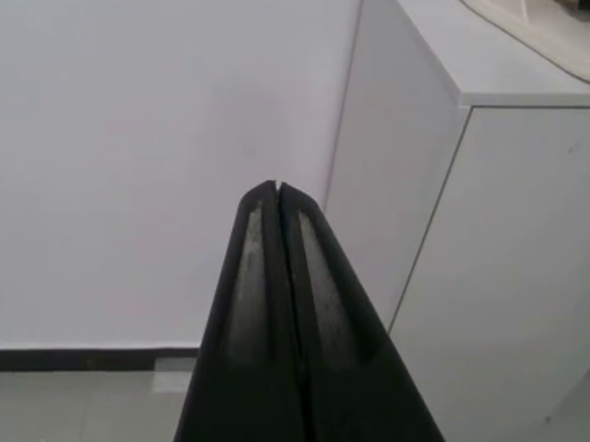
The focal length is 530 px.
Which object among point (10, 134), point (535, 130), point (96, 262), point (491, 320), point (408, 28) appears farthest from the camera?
point (96, 262)

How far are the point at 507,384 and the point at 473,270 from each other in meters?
0.242

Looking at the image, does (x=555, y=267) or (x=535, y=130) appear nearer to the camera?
(x=535, y=130)

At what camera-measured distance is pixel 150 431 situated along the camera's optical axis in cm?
96.2

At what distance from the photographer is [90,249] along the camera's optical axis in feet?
2.649

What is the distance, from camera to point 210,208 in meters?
0.776

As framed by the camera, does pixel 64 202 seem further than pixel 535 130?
Yes

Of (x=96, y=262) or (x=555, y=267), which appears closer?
(x=555, y=267)

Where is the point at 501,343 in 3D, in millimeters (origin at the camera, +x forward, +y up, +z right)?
(563, -124, 206)

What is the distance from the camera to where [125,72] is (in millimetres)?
613

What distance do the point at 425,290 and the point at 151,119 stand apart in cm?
39.5

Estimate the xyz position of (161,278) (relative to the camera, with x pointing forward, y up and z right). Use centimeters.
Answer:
(87.3, -9.6, -22.4)

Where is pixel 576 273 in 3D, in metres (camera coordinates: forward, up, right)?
(0.493, -0.046, 0.242)

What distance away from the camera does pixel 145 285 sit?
87.9cm

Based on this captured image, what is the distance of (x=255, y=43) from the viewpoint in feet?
2.006

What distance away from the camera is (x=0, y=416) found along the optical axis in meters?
0.940

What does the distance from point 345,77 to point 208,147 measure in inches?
7.66

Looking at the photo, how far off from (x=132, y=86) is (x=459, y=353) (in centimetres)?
47.2

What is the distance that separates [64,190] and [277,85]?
13.13 inches

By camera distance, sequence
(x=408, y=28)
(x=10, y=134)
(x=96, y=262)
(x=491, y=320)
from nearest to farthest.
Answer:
(x=408, y=28) < (x=491, y=320) < (x=10, y=134) < (x=96, y=262)

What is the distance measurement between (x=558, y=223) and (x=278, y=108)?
355mm

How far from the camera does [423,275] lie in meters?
0.457

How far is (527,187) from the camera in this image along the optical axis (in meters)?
0.404
